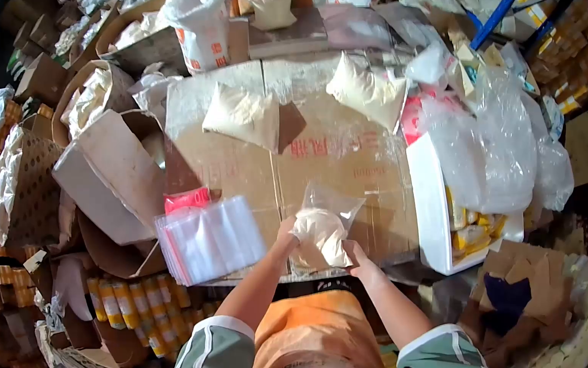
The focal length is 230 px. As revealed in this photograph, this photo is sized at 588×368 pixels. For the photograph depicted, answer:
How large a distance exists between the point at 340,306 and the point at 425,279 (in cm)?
44.3

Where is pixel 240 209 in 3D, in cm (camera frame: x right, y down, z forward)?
(-19.0, 9.0, 80.9)

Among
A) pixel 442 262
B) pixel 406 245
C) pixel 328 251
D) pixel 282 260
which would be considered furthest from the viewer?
pixel 406 245

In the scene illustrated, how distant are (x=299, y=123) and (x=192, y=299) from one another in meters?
1.071

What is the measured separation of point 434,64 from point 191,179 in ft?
3.415

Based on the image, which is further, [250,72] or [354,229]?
[250,72]

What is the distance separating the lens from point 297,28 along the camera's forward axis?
824mm

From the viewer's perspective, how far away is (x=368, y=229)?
784 millimetres

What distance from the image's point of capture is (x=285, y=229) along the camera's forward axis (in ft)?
1.869

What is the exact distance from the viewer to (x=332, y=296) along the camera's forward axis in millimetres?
641

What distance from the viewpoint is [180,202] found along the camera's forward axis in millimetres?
779

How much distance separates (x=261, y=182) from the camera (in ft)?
2.716

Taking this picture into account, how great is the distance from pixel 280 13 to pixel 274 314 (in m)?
1.055

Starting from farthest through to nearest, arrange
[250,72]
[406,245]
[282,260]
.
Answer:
1. [250,72]
2. [406,245]
3. [282,260]

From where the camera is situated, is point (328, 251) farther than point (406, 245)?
No

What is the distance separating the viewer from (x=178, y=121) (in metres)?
0.876

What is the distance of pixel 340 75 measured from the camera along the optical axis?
0.809 m

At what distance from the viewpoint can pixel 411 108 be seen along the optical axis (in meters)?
0.802

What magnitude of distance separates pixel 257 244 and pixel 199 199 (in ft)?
0.855

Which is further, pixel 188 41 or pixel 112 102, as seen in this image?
pixel 112 102

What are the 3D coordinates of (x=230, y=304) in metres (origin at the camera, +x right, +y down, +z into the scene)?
(-0.108, 0.207, 0.354)

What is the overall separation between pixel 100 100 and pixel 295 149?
1439 millimetres

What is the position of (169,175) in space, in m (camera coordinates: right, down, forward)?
(-0.492, -0.032, 0.839)
